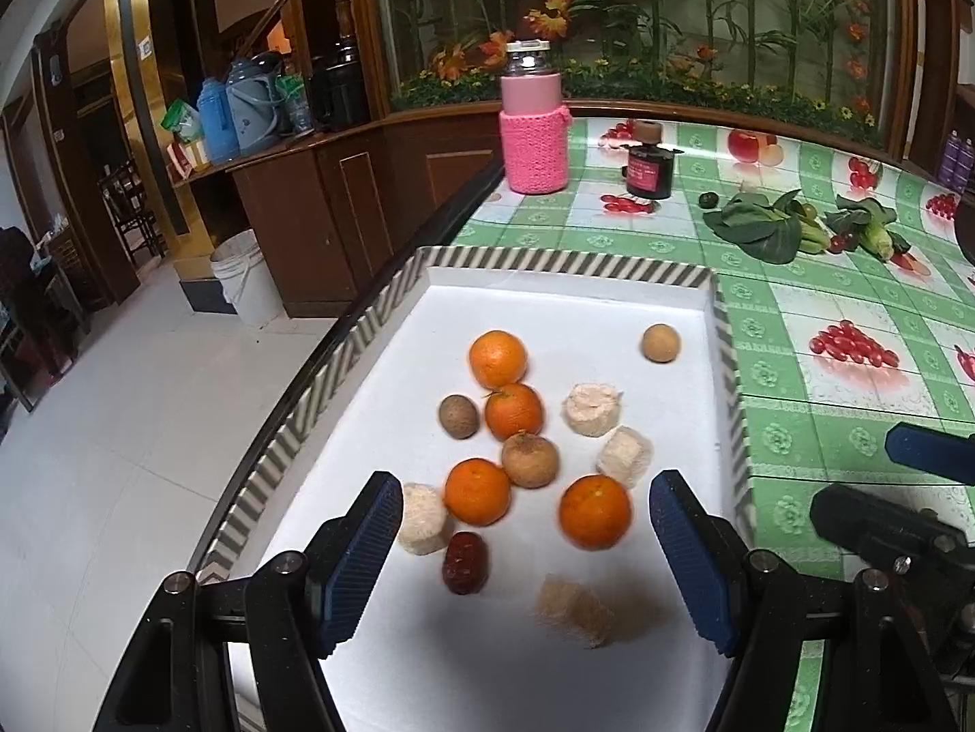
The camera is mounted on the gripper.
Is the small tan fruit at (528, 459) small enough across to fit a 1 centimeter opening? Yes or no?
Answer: No
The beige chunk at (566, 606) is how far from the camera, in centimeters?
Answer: 13.5 centimeters
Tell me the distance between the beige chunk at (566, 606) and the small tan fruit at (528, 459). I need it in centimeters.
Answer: 7.1 centimeters
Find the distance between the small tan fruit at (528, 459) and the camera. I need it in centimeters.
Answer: 18.8 centimeters
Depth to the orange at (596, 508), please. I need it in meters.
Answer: 0.164 meters
